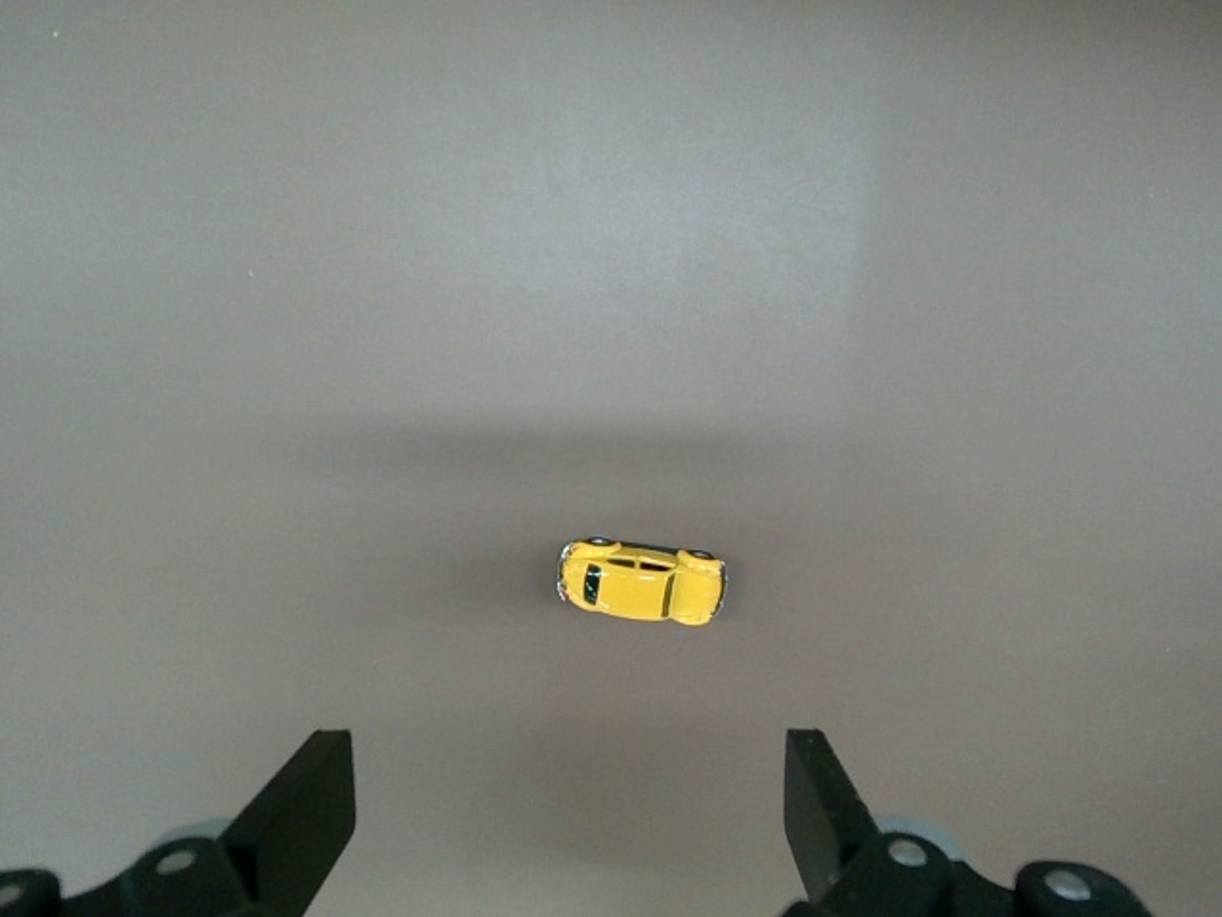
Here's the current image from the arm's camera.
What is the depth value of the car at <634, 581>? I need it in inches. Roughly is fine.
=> I'd estimate 18 in.
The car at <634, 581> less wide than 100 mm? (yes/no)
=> Yes.
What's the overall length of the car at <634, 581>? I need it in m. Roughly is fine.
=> That's around 0.11 m.
